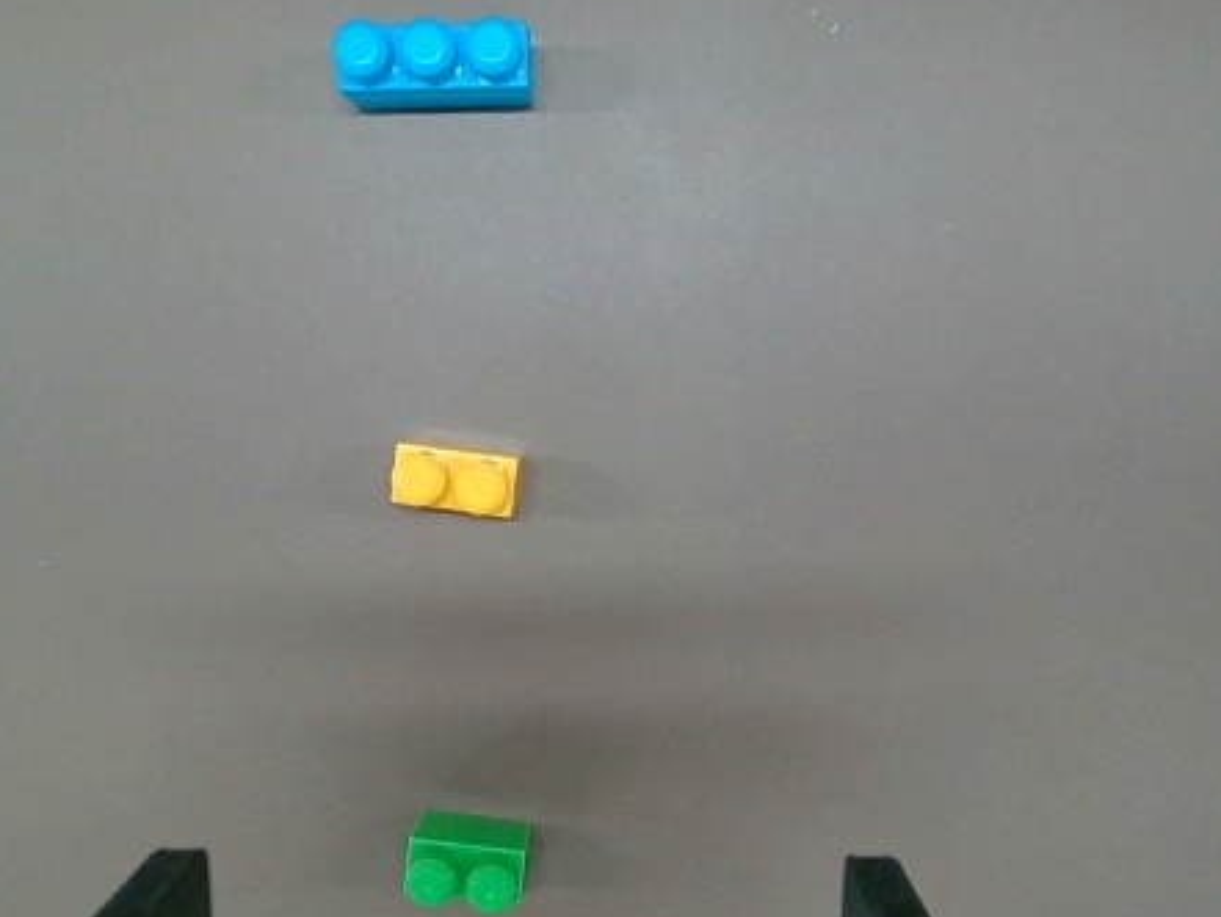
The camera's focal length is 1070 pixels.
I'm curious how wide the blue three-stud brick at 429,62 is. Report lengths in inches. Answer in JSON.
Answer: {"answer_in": 1.8}
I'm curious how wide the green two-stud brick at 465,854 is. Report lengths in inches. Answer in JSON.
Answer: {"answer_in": 1.7}
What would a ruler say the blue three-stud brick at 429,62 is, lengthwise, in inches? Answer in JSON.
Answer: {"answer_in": 3.6}
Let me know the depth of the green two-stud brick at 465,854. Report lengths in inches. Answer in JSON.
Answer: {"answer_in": 22.3}
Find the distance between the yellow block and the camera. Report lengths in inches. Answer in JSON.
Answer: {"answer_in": 21.2}
